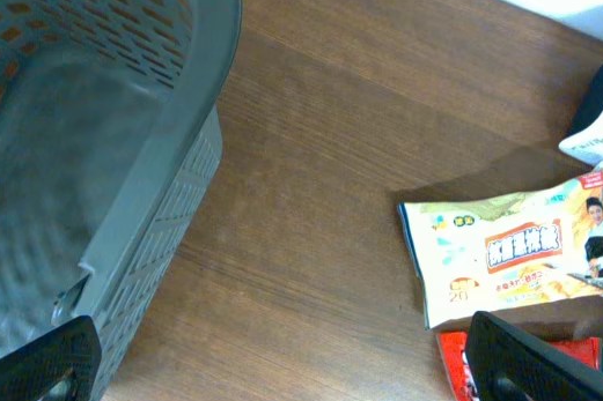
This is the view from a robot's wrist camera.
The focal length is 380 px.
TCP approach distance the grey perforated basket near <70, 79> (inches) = 13.8
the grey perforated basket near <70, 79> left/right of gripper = left
